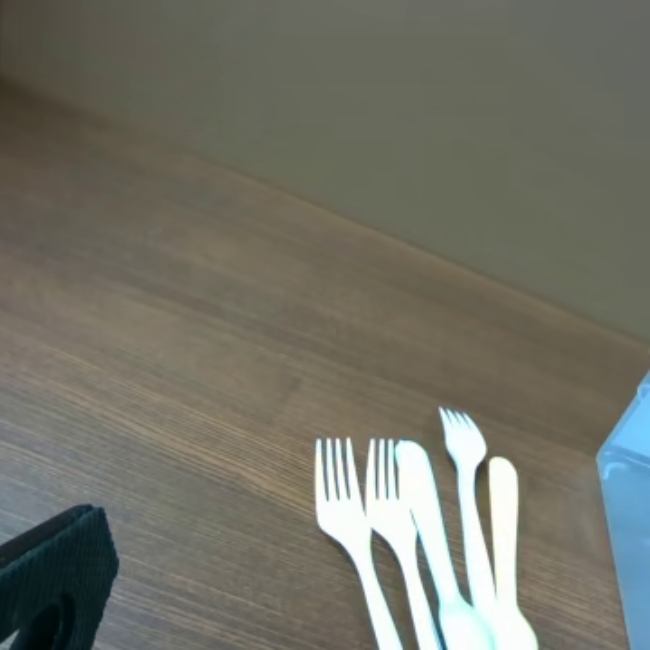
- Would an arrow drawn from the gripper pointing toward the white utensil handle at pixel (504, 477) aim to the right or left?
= right
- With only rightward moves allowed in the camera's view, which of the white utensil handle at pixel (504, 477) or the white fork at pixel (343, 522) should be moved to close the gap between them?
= the white fork
